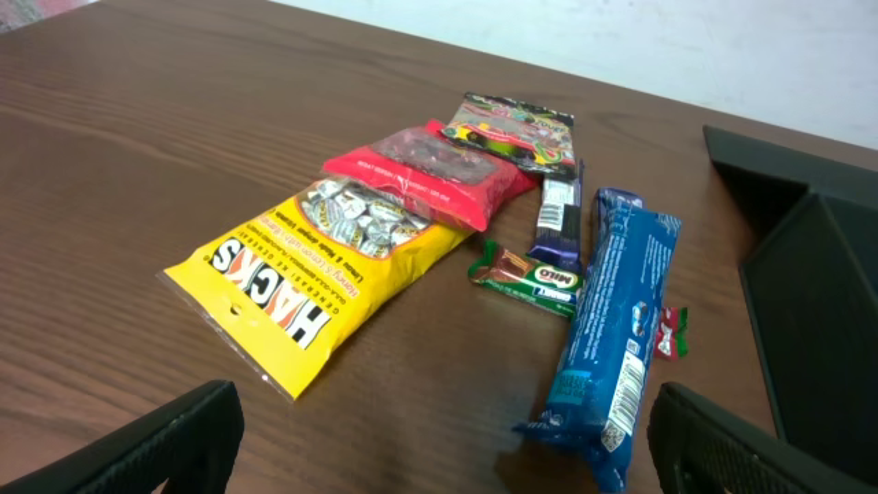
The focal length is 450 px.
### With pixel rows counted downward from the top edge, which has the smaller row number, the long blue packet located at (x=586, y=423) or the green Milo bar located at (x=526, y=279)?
the green Milo bar

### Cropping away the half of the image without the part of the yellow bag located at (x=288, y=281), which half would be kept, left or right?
left

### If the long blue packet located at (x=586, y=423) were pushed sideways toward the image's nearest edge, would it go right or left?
right

